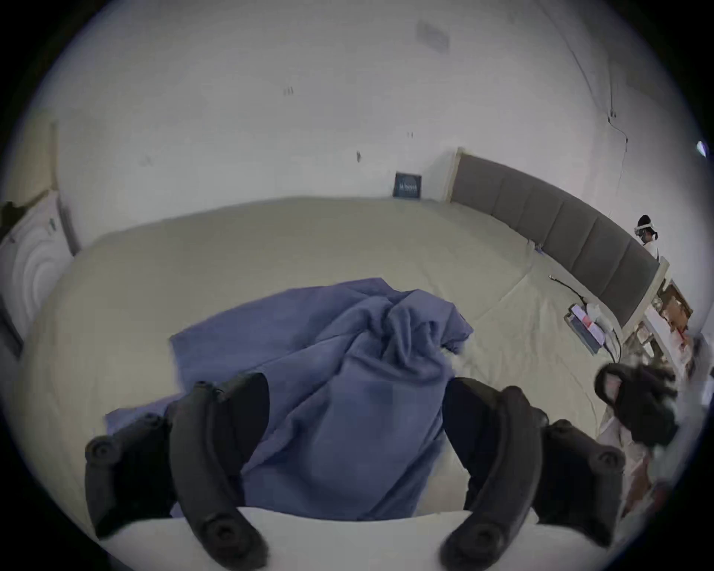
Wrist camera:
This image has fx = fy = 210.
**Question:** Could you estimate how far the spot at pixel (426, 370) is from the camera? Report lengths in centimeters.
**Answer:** approximately 20.5 cm

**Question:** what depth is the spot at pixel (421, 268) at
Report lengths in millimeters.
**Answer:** approximately 427 mm

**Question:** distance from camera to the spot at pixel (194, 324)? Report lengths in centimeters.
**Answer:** approximately 24.3 cm

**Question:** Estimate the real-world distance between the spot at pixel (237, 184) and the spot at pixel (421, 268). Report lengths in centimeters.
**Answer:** approximately 81.3 cm

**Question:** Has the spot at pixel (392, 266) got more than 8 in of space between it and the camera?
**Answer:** yes

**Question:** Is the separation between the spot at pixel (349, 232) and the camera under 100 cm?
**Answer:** yes

